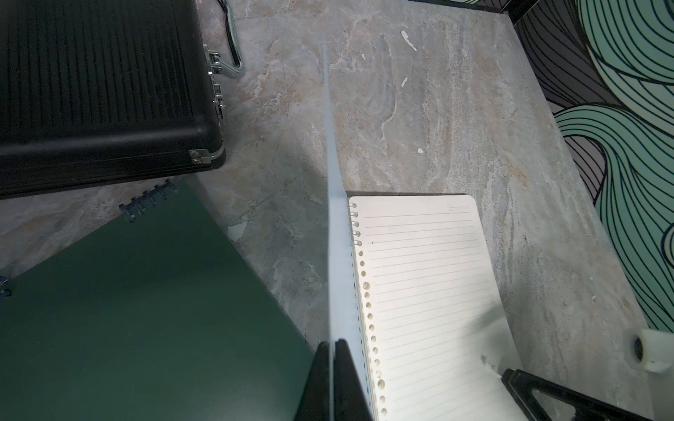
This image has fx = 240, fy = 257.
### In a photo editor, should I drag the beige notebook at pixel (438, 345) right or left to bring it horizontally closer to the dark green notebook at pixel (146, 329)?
left

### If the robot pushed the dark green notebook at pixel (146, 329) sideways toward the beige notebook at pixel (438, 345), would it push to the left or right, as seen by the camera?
right

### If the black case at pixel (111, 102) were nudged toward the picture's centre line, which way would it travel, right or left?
right

